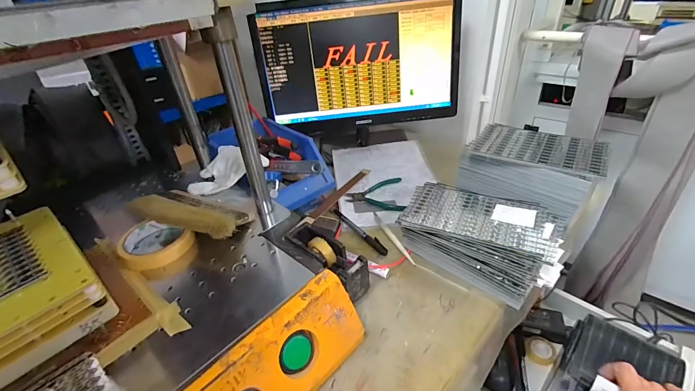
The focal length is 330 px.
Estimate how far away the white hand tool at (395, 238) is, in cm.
57.3
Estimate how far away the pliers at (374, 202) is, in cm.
67.1
